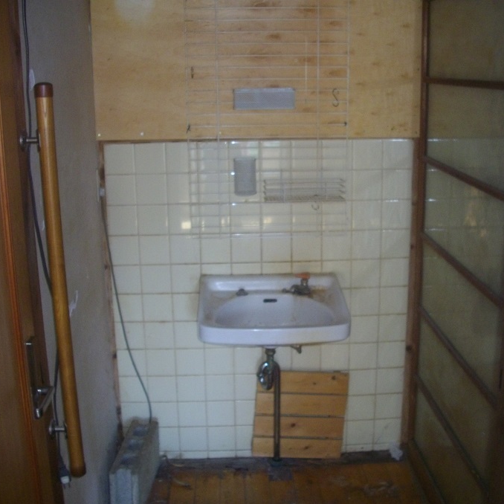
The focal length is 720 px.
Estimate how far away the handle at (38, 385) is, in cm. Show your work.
Opposite edges: (32, 337), (42, 417)
True size ≈ 17.4 cm
Apparent size = √((42 - 32)² + (417 - 337)²) = 81 px
Depth = focal length × true size / apparent size = 720 × 17.4 / 81 = 154.7 cm
